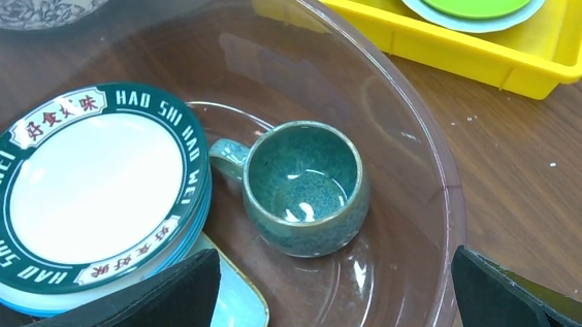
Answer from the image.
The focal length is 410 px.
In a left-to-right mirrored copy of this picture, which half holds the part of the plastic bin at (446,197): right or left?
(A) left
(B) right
A
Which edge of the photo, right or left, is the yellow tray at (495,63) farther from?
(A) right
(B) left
B
